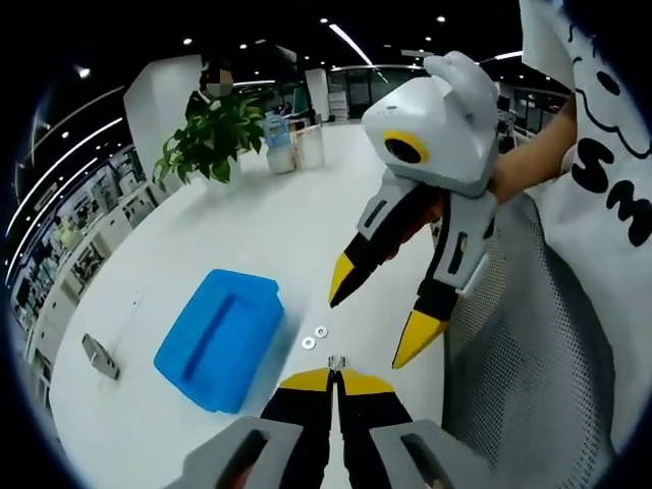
Operator: does the spot at pixel (362, 299) exceed 60 centimetres in distance from the camera
Reply YES or NO.
Robot: NO
Operator: What distance is there between the spot at pixel (217, 99) and the spot at pixel (466, 265) (cm)? Roughly is fine. Digits only.
Robot: 72
Operator: Judging from the image, how far is the spot at pixel (478, 215) from the spot at pixel (179, 246) (cm)? Roughly is fine. Digits only.
Robot: 60
Operator: Work out how far the spot at pixel (478, 215) is from the camera's viewpoint. I need it in cm. Roughly is fine. Digits only.
Robot: 11
Operator: how far away is the spot at pixel (213, 251) from the camera in this shot
I need it in cm. Roughly is fine. Digits only.
Robot: 41
